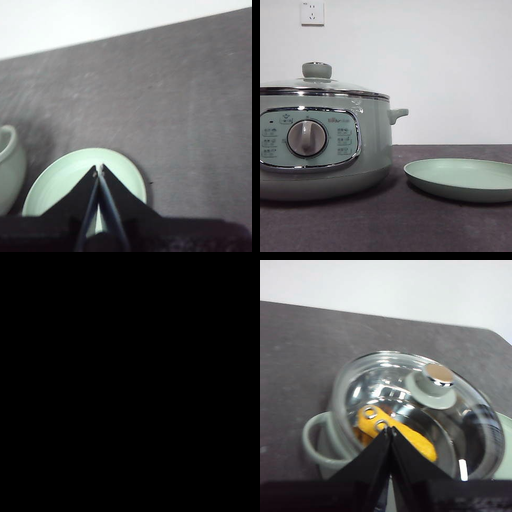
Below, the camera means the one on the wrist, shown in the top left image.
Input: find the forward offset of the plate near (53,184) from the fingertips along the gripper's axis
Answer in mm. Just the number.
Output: 242
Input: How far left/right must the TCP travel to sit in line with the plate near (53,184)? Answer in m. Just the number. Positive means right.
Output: -0.082
